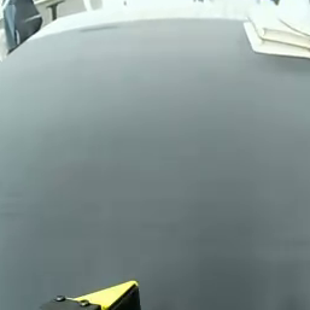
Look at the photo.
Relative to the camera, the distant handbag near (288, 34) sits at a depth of 44 centimeters.
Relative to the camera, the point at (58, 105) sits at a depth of 40 centimeters.
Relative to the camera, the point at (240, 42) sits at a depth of 50 centimeters.
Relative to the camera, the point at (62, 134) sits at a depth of 34 centimeters.
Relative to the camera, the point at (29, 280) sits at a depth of 20 centimeters.
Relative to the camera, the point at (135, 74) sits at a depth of 43 centimeters.
